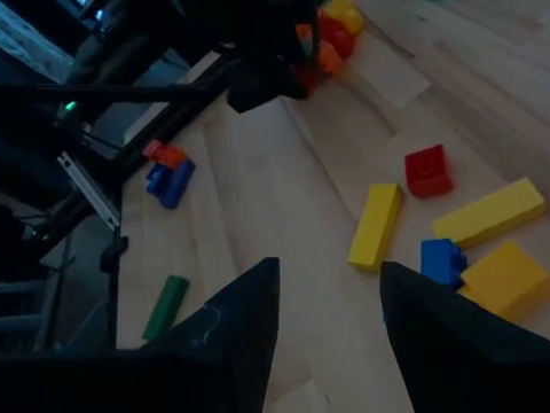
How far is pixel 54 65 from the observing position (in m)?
3.819

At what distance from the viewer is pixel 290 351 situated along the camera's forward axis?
0.310 meters

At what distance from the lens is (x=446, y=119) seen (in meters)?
0.325

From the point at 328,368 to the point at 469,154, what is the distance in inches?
8.07

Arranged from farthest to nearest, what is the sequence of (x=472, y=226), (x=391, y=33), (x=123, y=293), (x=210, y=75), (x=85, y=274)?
(x=85, y=274) > (x=210, y=75) > (x=123, y=293) > (x=391, y=33) > (x=472, y=226)

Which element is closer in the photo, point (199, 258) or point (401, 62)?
point (401, 62)

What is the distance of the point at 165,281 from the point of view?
469 millimetres

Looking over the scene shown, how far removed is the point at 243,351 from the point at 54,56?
15.156 feet

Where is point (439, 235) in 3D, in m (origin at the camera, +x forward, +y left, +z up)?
(0.263, -0.119, -0.021)

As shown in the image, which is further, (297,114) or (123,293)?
(123,293)

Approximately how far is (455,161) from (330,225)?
0.401 feet

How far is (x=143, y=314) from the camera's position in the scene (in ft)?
1.516

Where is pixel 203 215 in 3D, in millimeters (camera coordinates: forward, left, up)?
(488, 92, -11)

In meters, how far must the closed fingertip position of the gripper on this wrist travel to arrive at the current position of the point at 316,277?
0.227

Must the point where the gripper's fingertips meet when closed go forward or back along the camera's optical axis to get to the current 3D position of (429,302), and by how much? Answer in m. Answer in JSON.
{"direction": "back", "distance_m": 0.034}

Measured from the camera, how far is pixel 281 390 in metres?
0.297

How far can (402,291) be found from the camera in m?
0.086

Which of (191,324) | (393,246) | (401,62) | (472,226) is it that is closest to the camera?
(191,324)

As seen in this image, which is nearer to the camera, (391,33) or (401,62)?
(401,62)

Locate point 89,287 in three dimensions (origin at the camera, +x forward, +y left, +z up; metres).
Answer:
(2.123, 1.022, -0.448)

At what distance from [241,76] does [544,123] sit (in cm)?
28.0

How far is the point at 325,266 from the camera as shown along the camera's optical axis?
1.082 feet

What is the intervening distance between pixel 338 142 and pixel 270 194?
0.095 meters

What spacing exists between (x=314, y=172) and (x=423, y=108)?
12.6 centimetres

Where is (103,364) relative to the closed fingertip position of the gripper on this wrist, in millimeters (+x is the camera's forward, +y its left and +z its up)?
(-72, 34, 4)

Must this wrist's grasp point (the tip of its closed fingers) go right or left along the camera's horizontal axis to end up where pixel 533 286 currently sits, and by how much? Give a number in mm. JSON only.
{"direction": "right", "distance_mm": 127}

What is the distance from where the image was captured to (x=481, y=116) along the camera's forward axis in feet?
0.998
